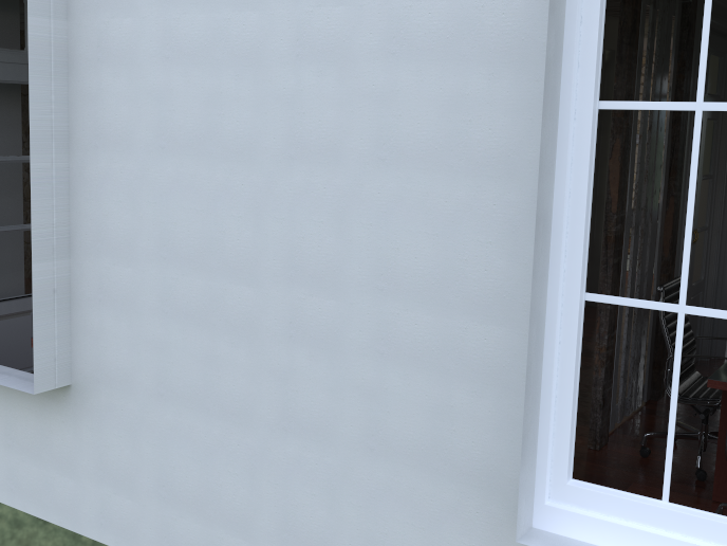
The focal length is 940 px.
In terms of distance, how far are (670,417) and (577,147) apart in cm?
80

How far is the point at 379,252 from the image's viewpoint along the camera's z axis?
3.22m

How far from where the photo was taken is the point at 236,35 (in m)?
3.43

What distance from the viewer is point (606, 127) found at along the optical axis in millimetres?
9832

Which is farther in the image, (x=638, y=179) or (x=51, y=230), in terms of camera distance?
(x=638, y=179)

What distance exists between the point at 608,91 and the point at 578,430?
4876mm

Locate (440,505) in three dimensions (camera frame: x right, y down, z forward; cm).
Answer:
(26, 79, 321)

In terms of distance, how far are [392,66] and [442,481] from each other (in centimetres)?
140

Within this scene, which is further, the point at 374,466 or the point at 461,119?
the point at 374,466

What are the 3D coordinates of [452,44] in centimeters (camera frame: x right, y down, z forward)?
(28, -72, 298)

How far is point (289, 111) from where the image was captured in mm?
3346

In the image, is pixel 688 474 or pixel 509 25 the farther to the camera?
pixel 688 474

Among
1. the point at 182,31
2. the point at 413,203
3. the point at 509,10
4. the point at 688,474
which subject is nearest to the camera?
the point at 509,10

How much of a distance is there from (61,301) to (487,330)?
200cm

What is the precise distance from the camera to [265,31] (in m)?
3.36

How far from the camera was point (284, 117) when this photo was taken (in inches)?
132

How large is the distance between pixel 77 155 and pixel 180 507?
1554mm

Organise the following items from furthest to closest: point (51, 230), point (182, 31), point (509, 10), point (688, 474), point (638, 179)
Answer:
point (638, 179) → point (688, 474) → point (51, 230) → point (182, 31) → point (509, 10)

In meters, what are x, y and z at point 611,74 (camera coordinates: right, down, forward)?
(2.54, -2.04, 9.74)

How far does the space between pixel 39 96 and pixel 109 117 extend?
31 centimetres

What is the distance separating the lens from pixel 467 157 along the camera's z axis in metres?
3.00

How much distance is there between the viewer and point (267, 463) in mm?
3594

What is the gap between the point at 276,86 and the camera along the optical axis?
3.36 m
